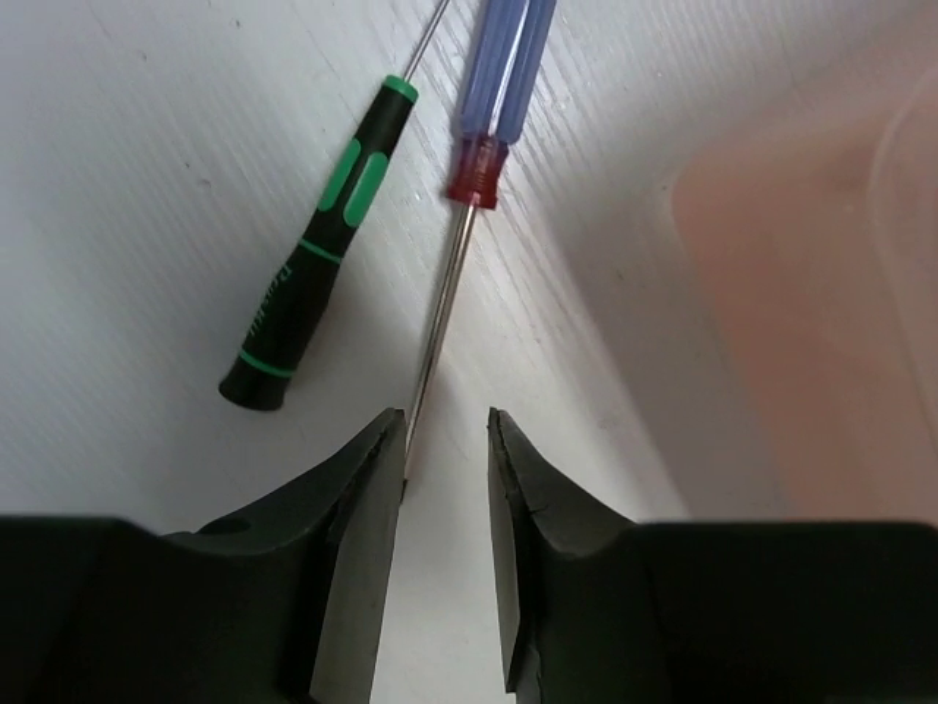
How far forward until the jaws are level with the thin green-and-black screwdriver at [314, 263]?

3.7cm

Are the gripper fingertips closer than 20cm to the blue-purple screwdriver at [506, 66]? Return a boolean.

true

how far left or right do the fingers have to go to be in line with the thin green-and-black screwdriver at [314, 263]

left 3.6cm

